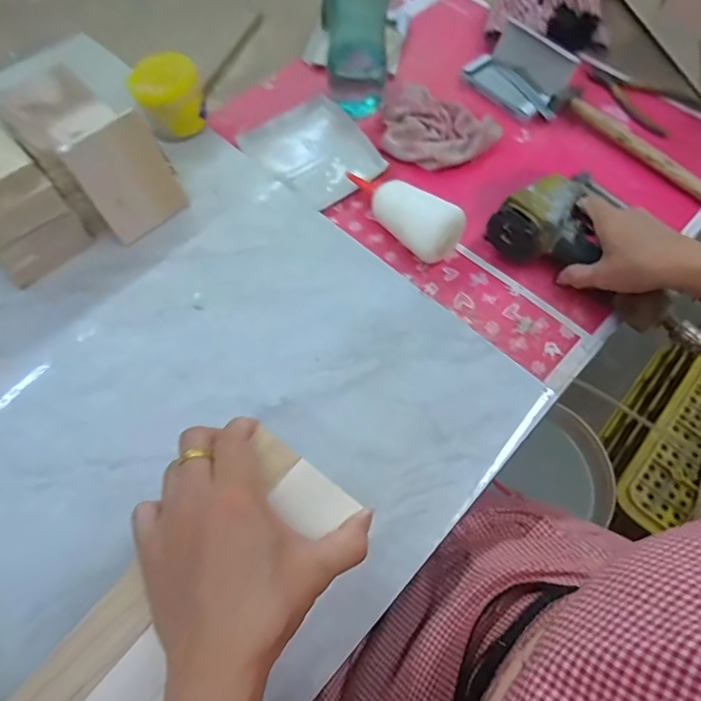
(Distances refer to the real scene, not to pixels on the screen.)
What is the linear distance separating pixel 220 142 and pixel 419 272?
0.301 metres

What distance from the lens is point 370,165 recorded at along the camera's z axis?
63.2 centimetres

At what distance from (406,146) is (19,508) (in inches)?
22.11

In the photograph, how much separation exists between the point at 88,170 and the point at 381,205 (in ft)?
0.977

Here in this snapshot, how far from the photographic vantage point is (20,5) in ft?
2.556

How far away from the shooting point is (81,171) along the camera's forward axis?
483 millimetres

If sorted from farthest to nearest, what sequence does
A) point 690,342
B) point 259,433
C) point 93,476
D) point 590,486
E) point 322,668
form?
point 590,486
point 690,342
point 93,476
point 322,668
point 259,433

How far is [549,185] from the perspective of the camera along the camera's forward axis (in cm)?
53.8

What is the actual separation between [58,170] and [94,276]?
0.341ft

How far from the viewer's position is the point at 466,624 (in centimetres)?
39.3

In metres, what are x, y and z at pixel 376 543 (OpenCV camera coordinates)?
(0.022, 0.160, 0.414)

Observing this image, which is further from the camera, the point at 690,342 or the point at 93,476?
the point at 690,342

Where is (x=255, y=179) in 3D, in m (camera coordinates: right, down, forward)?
(-0.114, -0.205, 0.600)

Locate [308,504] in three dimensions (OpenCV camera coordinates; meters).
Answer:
(-0.025, 0.093, 0.304)

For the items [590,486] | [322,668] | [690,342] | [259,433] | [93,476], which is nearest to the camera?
[259,433]

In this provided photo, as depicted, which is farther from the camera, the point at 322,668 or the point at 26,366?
the point at 26,366

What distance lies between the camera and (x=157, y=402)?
46.4 cm

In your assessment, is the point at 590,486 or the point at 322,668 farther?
the point at 590,486

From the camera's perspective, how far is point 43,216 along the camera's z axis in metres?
0.479

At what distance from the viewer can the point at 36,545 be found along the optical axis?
1.331 feet

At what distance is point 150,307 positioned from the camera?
506 millimetres

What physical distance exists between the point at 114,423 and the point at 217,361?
0.106m

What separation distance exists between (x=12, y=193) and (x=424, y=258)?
0.398 meters
